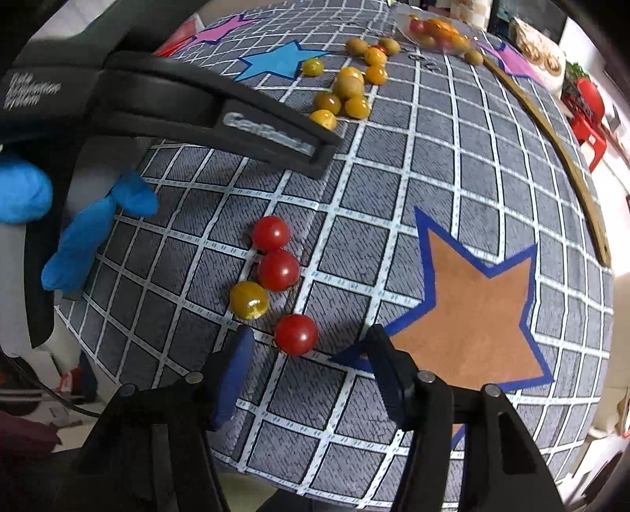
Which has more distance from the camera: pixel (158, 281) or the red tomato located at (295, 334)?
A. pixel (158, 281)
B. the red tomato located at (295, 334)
A.
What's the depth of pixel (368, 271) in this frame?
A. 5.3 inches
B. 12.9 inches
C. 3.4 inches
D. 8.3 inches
A.
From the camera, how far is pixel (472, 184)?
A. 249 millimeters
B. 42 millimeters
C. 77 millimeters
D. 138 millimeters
D.
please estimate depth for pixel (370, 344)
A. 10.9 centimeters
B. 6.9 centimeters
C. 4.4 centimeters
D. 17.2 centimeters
A.
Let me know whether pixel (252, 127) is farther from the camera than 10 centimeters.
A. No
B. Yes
A.
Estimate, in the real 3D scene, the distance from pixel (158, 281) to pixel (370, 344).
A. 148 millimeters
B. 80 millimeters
A.
